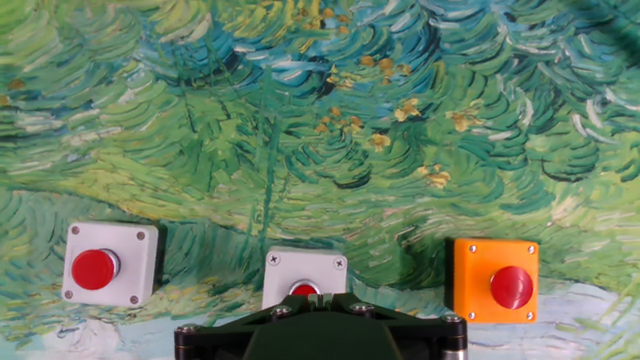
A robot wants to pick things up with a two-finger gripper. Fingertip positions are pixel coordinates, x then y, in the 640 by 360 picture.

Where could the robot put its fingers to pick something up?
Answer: [[86, 312], [108, 215]]

